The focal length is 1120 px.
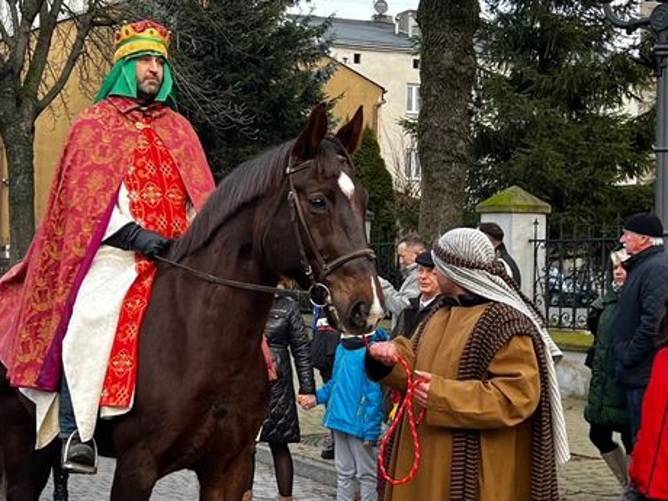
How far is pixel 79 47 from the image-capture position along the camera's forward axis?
1905 centimetres

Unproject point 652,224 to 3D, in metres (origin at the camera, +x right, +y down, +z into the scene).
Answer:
(2.03, -0.17, 7.59)

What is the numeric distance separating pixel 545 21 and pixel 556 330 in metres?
7.90

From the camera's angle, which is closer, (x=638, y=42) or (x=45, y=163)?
(x=638, y=42)

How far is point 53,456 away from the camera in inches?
249

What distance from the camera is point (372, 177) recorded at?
94.9ft

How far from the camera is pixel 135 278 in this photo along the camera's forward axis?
5.12 metres

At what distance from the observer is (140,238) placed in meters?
5.08

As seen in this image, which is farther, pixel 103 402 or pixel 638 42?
pixel 638 42

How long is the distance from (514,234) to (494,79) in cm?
745

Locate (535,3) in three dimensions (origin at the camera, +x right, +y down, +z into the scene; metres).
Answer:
(3.60, -4.51, 21.10)

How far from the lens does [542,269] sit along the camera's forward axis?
47.4 ft

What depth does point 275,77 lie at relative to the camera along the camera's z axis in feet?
80.9

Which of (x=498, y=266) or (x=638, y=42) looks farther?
(x=638, y=42)

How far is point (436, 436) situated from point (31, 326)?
6.79 feet

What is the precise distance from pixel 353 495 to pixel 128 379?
3.81 meters

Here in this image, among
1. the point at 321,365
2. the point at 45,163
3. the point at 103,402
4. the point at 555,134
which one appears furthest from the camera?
the point at 45,163

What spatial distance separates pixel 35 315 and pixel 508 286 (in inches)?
89.7

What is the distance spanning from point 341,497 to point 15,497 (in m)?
2.84

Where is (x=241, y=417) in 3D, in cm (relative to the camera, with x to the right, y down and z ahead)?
(-41, 74, 495)

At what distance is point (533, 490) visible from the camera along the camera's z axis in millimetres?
4716

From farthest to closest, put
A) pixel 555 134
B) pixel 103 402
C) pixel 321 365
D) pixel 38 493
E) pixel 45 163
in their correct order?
pixel 45 163 > pixel 555 134 > pixel 321 365 > pixel 38 493 > pixel 103 402

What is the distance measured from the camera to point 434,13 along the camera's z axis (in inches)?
399
